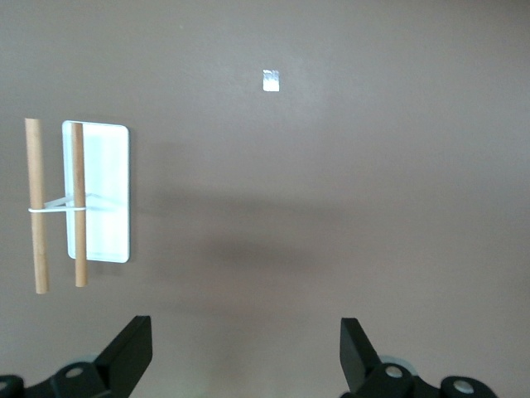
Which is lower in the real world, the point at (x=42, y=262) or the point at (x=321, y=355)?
The point at (x=321, y=355)
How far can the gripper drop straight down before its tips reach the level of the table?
40.0 cm
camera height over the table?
54.8 cm
